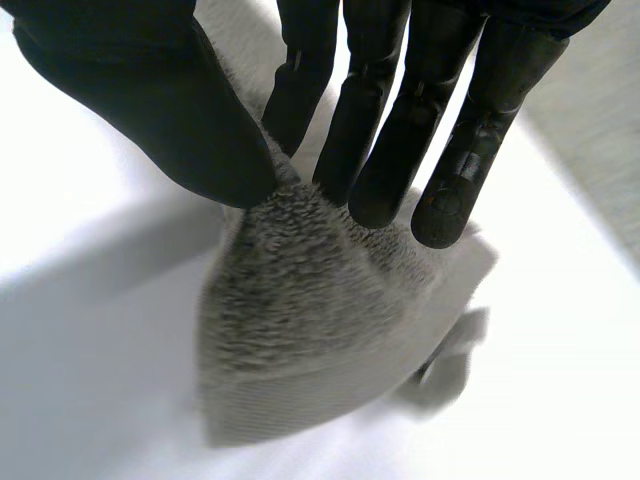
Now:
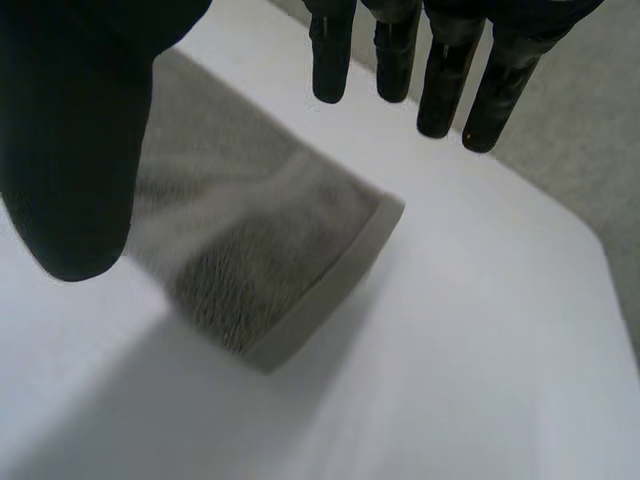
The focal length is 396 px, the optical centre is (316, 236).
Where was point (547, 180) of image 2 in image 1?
[636, 237]
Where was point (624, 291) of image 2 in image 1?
out of view
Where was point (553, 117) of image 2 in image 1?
out of view
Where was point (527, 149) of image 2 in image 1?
[627, 198]
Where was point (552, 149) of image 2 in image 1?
out of view
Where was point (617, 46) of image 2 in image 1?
out of view
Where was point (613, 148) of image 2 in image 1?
out of view
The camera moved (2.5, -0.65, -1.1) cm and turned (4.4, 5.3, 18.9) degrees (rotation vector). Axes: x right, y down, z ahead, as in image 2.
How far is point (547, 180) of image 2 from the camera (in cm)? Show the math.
In image 1: (636, 237)
Lens distortion: small
With the camera's turn undone = (636, 237) rotated by (-4.4, -5.3, -18.9) degrees = (568, 175)
Shift in x = 568 - 547 = 21 px
Pixels from centre = 568 - 316 = 252 px
Depth = (focal length × move right - pixels from centre × move ahead) / shift = (396 × 2.5 - 252 × (-1.1)) / 21 = (990 - (-277.2)) / 21 = 1267.2 / 21 = 60.3 cm
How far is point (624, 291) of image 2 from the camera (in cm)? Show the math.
In image 1: out of view, so can't triangulate
Depth by eye ≈ 63.3 cm
